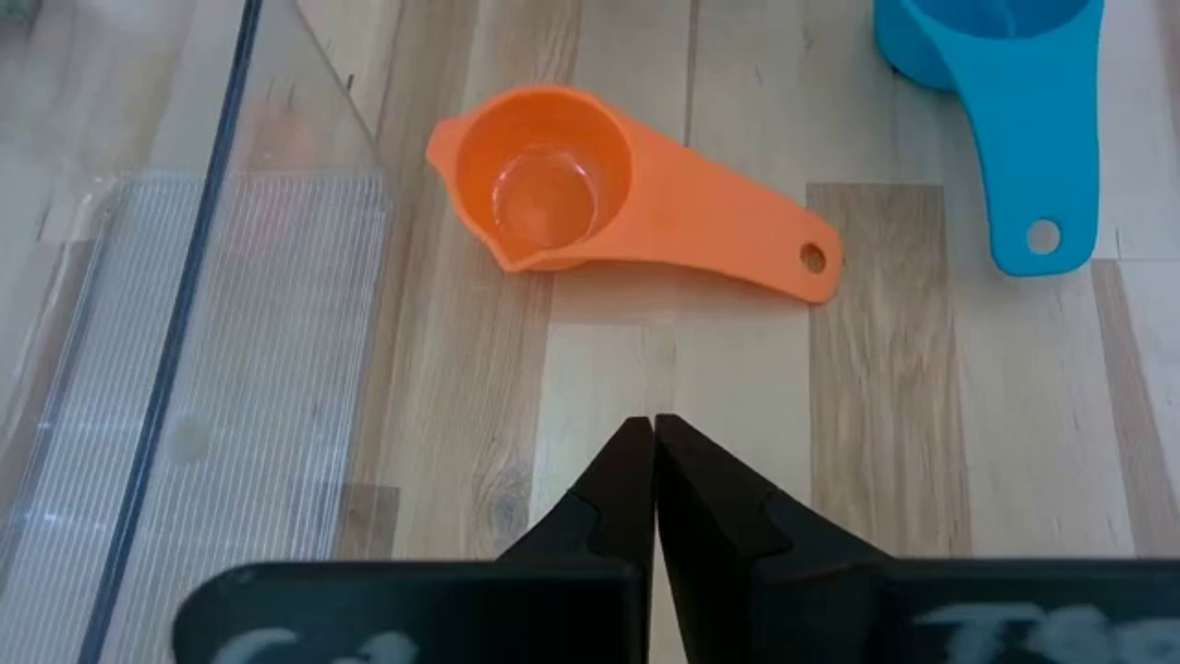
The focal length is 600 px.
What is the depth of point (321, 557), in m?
0.197
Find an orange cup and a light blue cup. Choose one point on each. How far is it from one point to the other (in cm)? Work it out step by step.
Orange cup: pixel (576, 187), depth ≈ 21.1 cm
Light blue cup: pixel (1005, 52), depth ≈ 17.6 cm
Difference in the image plane ≈ 13.3 cm
Depth difference = 21.1 − 17.6 = 3.5 cm
Straight-line distance = √(difference in the image plane² + depth difference²) = √(13.3² + 3.5²) = 13.8 cm
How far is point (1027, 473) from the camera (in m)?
0.175
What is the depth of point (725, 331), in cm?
19.7
